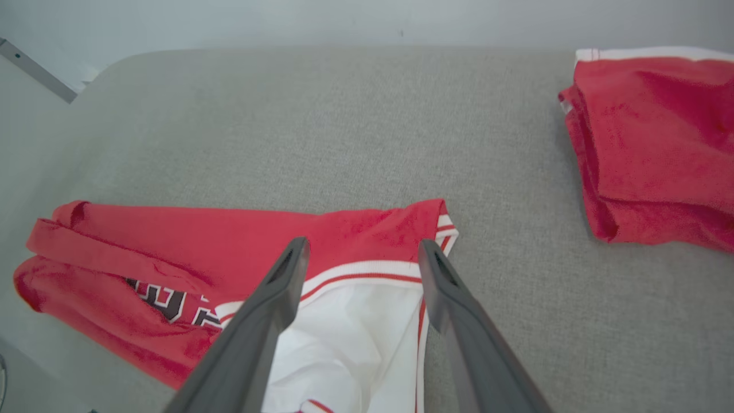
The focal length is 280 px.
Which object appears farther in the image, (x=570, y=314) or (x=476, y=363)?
(x=570, y=314)

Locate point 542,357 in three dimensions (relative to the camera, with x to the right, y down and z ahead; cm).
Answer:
(11.3, 9.6, 17.8)

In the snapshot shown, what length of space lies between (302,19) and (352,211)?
20.04 inches

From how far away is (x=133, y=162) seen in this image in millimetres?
350

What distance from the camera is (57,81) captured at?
2.871ft

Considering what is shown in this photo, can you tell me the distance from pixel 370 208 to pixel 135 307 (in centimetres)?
22.5

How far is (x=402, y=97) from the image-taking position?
11.82 inches

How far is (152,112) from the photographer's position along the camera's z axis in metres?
0.402

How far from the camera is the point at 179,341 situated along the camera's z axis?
21.8 centimetres

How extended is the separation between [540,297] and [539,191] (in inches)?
3.28

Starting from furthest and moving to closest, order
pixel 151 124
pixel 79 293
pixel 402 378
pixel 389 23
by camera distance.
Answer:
pixel 389 23 → pixel 151 124 → pixel 79 293 → pixel 402 378

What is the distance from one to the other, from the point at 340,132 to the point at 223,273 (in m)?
0.172

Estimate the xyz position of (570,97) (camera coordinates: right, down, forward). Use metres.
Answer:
(0.167, -0.090, 0.226)

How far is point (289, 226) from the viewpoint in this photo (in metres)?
0.245

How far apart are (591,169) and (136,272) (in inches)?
15.34

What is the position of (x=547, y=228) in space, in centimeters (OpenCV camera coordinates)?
(13.6, 1.6, 21.1)

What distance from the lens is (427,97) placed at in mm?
293

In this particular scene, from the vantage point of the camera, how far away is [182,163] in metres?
0.321

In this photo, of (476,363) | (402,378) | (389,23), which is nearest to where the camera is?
(476,363)

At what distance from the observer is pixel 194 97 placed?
0.390m

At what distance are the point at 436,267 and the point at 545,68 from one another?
0.300m

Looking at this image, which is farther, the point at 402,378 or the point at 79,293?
the point at 79,293

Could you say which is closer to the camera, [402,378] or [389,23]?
[402,378]
